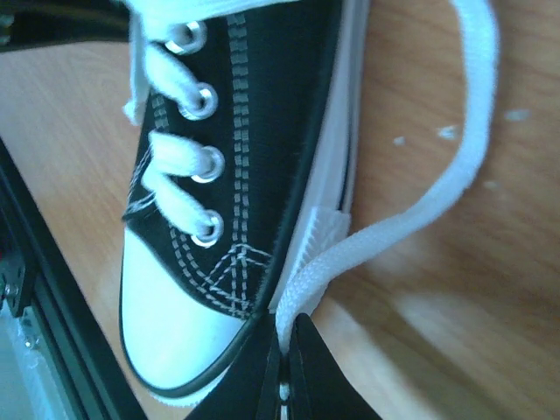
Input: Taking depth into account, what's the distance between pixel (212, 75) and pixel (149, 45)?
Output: 0.7 in.
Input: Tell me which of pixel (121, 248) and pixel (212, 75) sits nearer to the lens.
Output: Pixel (212, 75).
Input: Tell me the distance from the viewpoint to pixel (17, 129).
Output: 12.4 in.
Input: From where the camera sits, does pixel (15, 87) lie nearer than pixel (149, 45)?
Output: No.
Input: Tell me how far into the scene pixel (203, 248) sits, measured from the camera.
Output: 3.9 in.
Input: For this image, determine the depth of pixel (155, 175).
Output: 4.1 in.
